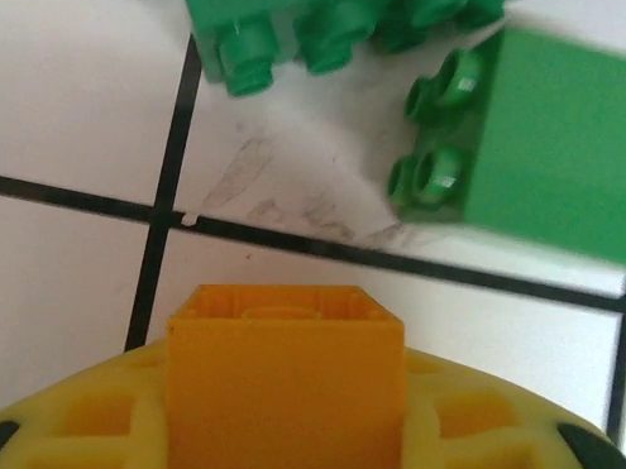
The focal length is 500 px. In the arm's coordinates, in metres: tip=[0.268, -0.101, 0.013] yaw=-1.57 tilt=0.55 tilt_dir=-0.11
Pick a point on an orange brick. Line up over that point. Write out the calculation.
Orange brick: at (287, 387)
Going straight down, the gripper lands at: (266, 368)
Gap right in the picture ≈ 0.000 m
Gap up in the picture ≈ 0.008 m (as if seen from straight overhead; perspective puts the point's pixel below the landing spot)
Picture right, in the arm's axes = (cos(yaw), sin(yaw)) = (cos(-1.57), sin(-1.57)) = (0.001, -1.000)
Picture up, in the arm's axes = (-sin(yaw), cos(yaw)) = (1.000, 0.001)
Move = gap right * picture right + gap up * picture up = 0.000 * (0.001, -1.000) + 0.008 * (1.000, 0.001) = (0.008, 0.000) m
Target = tip + move = (0.268, -0.101) + (0.008, 0.000) = (0.276, -0.101) m
Distance to move = sqrt(0.008^2 + 0.000^2) = 0.008 m
Lined up before moving (within 0.02 m)? 0.008 < 0.02, so yes
